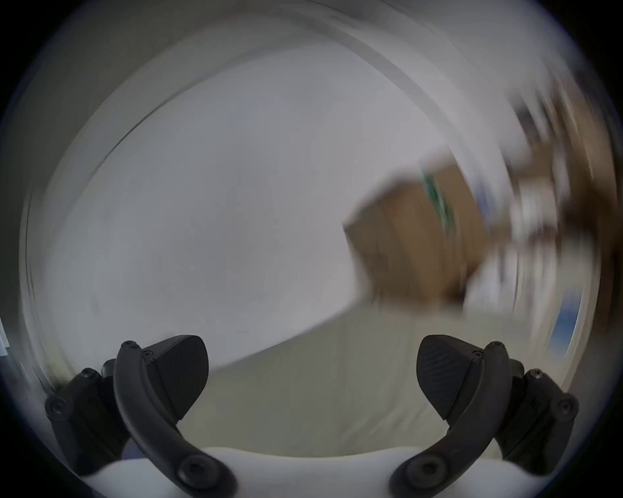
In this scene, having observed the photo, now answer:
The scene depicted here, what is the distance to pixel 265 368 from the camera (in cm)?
82.4

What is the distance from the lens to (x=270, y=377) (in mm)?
716

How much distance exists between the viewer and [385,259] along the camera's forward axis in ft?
2.74

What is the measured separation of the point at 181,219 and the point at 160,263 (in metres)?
0.39

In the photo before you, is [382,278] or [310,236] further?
[310,236]

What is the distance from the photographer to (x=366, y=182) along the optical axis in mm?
1314

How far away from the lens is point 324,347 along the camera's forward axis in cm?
87.2

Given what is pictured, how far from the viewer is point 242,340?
1.14 m

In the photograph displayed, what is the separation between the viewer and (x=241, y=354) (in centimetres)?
112.7

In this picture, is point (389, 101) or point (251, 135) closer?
point (251, 135)

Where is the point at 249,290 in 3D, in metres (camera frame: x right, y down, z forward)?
(-0.412, 0.278, 1.190)

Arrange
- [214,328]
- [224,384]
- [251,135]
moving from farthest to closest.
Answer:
[251,135] > [214,328] > [224,384]

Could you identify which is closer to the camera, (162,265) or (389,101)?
(162,265)

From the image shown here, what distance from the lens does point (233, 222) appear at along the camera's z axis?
123.0 cm

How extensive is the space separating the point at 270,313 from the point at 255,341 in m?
0.24

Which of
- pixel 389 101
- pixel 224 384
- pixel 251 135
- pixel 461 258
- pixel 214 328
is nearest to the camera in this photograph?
pixel 461 258

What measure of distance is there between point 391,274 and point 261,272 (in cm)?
80.4

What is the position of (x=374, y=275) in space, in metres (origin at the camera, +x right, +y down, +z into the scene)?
(0.366, 0.153, 1.042)

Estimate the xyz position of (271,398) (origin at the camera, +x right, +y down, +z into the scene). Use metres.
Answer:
(-0.150, 0.557, 0.545)

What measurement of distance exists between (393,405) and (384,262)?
0.63 meters

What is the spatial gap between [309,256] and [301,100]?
4.568ft

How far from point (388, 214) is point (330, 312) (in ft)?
2.61

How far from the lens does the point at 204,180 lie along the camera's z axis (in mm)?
1245
